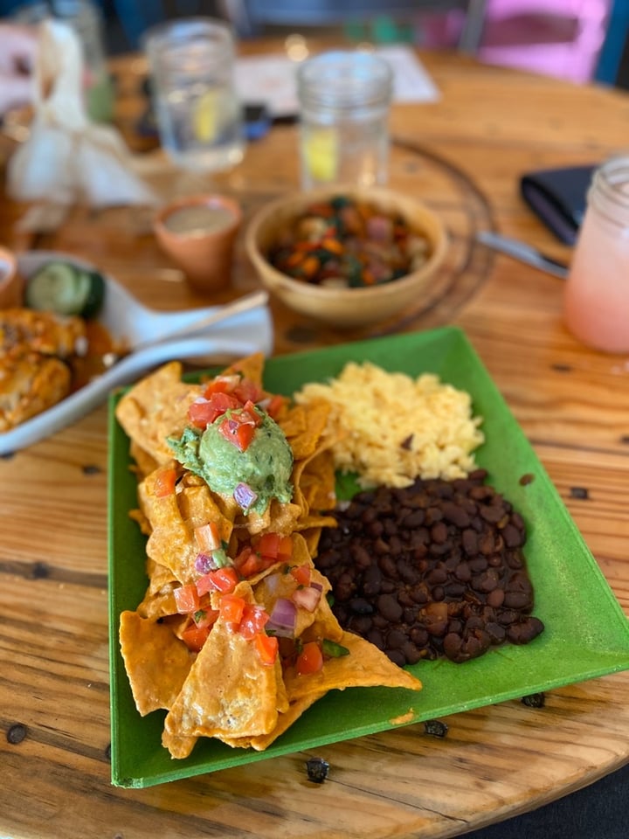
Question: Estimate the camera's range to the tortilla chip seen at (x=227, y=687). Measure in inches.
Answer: Approximately 18.5 in.

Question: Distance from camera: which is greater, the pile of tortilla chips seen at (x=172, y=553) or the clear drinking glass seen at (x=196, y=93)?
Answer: The clear drinking glass.

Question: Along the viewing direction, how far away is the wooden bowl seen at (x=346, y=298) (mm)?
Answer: Approximately 627 mm.

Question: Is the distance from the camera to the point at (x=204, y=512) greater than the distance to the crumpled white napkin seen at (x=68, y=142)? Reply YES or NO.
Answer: NO.

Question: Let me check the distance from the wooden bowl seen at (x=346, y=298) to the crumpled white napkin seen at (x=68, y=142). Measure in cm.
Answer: Approximately 30.6 cm.

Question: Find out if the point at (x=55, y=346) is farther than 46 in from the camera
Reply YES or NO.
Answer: NO.

